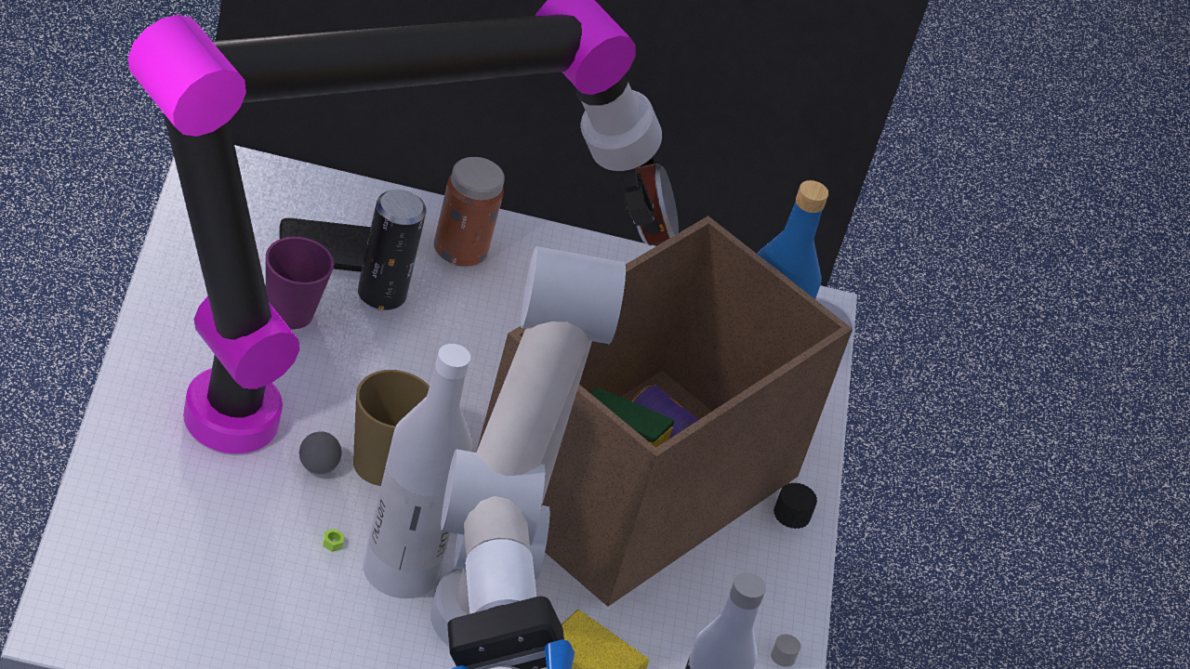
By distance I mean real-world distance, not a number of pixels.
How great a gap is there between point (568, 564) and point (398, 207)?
1.401 feet

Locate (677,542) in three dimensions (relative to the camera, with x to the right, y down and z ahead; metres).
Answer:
(0.083, 0.209, 3.125)

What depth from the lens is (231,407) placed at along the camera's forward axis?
3110 mm

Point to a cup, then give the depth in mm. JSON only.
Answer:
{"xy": [297, 278], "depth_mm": 3294}

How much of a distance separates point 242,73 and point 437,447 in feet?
1.31

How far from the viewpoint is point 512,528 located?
8.705 feet

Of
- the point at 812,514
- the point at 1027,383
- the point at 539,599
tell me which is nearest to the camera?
the point at 539,599

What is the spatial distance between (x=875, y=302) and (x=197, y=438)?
1.68m

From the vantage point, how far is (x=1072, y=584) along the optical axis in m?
4.26

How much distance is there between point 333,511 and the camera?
3104 mm

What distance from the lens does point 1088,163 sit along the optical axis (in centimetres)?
493.9

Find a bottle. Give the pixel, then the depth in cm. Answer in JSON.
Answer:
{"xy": [418, 485], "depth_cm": 293.1}

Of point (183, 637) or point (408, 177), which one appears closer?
point (183, 637)

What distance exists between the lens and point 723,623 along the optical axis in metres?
2.86

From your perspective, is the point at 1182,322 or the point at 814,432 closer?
the point at 814,432

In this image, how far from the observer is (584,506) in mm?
3049

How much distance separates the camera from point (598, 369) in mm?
3214

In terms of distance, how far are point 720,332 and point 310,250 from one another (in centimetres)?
44.0

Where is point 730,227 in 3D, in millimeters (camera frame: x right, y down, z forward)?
(166, -132, 3830)
